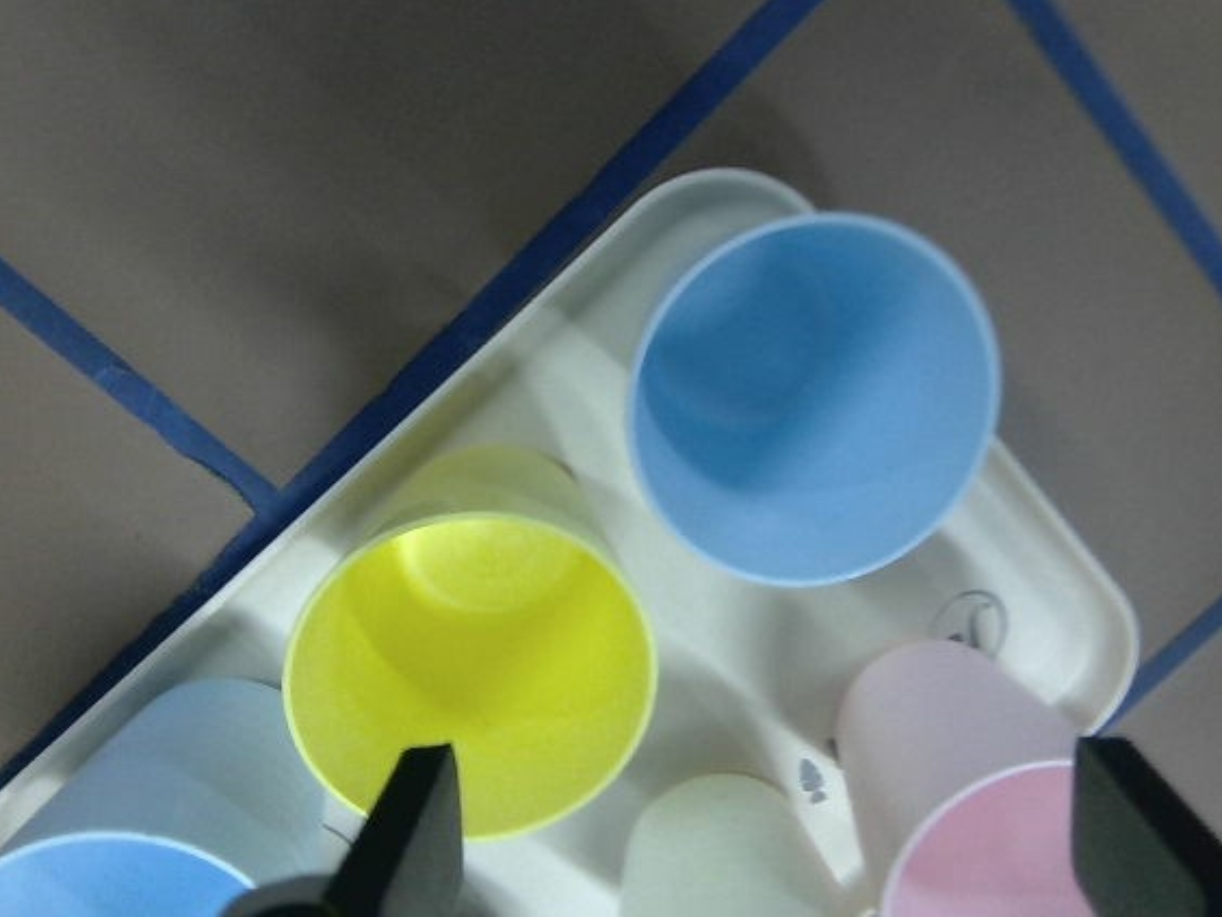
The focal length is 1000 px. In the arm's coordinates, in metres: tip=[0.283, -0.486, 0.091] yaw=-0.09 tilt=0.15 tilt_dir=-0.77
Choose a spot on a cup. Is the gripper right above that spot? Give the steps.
Cup: at (482, 629)
Going straight down, the gripper lands at: (682, 530)
Offset right in the image ≈ -0.053 m
Offset up in the image ≈ -0.020 m
Image right, in the arm's axes = (cos(yaw), sin(yaw)) = (cos(-0.09), sin(-0.09)) = (0.996, -0.090)
Image up, in the arm's axes = (-sin(yaw), cos(yaw)) = (0.090, 0.996)
Move = offset right × image right + offset up × image up = -0.053 × (0.996, -0.090) + (-0.020) × (0.090, 0.996) = (-0.055, -0.015) m
New position = tip + move = (0.283, -0.486) + (-0.055, -0.015) = (0.228, -0.501) m
Distance to move = √((-0.055)² + (-0.015)²) = 0.057 m
Lined up (within 0.02 m)? 0.057 ≥ 0.02, so no
